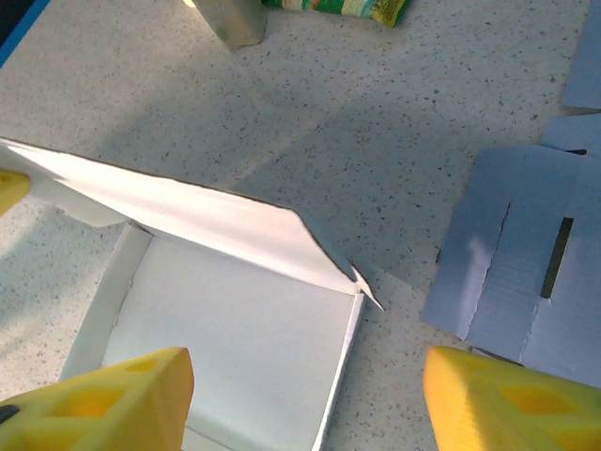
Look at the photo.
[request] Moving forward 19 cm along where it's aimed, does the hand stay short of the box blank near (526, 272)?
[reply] No
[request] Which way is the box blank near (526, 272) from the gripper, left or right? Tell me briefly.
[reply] My answer: right.
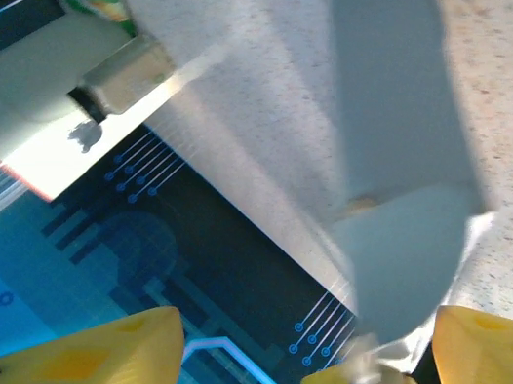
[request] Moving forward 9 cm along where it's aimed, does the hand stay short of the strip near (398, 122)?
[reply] Yes
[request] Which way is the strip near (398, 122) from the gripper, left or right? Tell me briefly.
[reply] My answer: right.
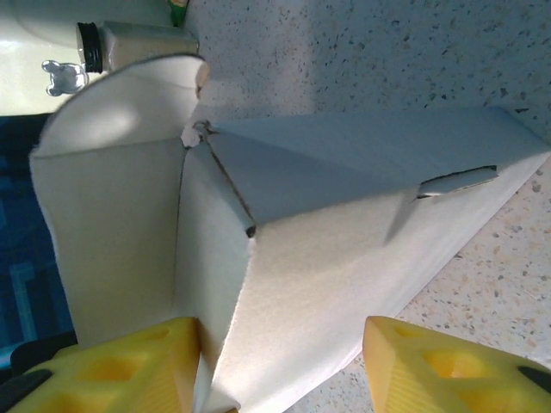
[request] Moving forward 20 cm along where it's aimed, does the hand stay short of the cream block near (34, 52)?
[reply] Yes
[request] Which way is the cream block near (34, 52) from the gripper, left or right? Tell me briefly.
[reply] My answer: left.
